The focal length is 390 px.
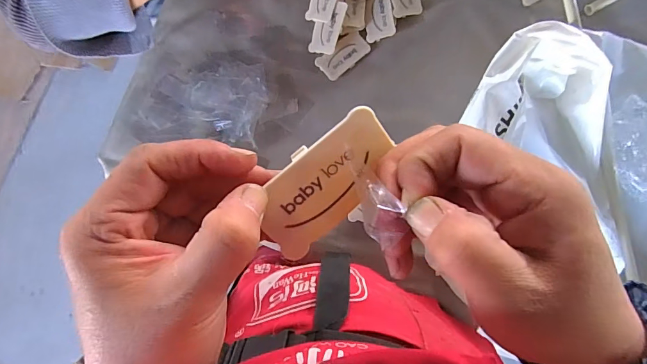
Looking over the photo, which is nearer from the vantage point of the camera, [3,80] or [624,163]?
[624,163]

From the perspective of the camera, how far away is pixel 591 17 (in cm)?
54.8

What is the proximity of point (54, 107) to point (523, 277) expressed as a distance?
1642mm

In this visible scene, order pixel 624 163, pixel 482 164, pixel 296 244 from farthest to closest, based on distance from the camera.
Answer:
1. pixel 624 163
2. pixel 296 244
3. pixel 482 164

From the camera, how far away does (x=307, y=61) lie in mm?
564

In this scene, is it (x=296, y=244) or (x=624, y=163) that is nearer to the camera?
(x=296, y=244)

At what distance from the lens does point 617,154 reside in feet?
1.65

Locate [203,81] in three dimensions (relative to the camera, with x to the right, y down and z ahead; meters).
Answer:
(-0.172, -0.144, 0.555)

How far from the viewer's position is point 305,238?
0.622 ft

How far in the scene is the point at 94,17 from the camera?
48.5 centimetres

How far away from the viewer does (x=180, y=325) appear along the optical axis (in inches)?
5.99

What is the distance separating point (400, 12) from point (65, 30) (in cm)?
43.5

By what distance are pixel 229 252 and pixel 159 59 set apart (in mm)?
518

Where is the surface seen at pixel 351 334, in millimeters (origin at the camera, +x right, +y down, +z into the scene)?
(24, 129, 329)

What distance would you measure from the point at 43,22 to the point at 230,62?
22.4 centimetres

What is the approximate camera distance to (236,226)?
149 millimetres

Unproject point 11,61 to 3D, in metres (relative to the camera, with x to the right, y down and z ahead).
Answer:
(-1.070, -0.412, 1.331)

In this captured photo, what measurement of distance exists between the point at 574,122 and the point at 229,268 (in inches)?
20.07

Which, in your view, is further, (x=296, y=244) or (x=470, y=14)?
(x=470, y=14)

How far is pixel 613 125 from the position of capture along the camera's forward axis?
512mm

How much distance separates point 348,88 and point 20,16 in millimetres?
416

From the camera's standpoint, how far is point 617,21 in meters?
0.55

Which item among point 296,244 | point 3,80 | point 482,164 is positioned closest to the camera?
point 482,164
